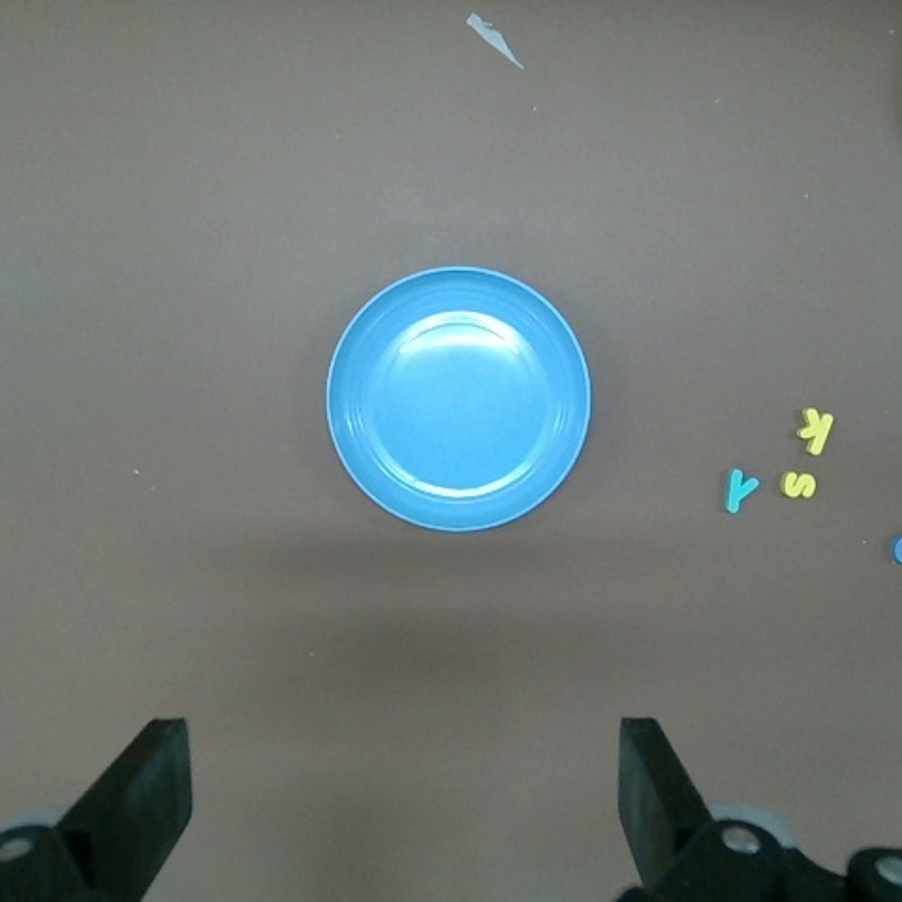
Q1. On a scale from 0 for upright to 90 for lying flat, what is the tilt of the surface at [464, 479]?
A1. 86°

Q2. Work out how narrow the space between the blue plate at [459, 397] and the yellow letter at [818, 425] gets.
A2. 7 inches

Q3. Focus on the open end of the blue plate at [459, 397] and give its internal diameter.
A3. 7 inches

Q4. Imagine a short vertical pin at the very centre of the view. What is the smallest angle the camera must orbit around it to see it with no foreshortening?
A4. 84°

